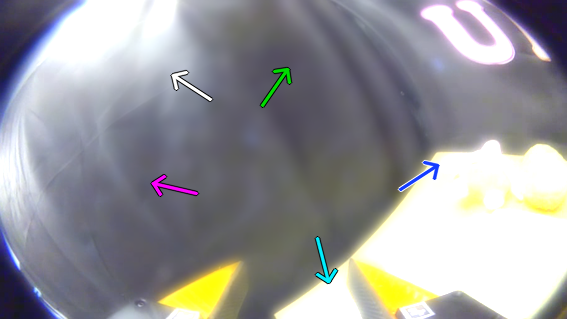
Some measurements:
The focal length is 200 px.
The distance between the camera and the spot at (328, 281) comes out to 44.0 cm.
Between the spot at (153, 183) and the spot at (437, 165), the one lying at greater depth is the spot at (437, 165).
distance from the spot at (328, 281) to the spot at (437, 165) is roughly 53.9 cm
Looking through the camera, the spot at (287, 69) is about 52.4 cm away.
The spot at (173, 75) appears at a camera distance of 42.1 cm.
